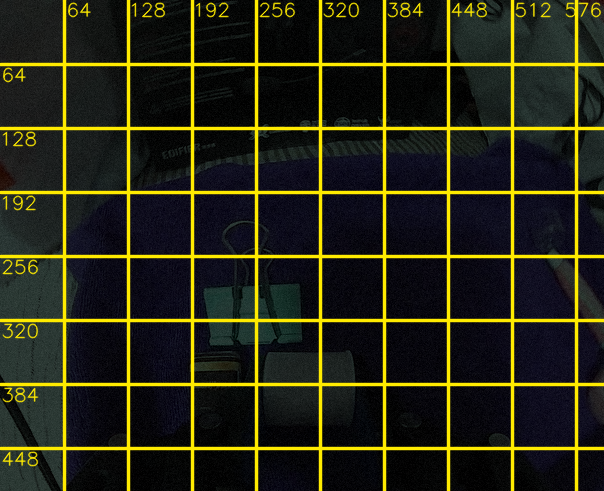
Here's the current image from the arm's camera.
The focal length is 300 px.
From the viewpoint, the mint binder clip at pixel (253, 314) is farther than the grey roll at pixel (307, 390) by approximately 0.030 metres.
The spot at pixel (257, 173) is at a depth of 0.151 metres.
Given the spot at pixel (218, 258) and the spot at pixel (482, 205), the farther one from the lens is the spot at pixel (482, 205).
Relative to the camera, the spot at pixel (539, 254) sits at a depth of 0.162 metres.
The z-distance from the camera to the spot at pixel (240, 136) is 0.207 metres.
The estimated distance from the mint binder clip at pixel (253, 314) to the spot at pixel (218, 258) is 0.043 metres.
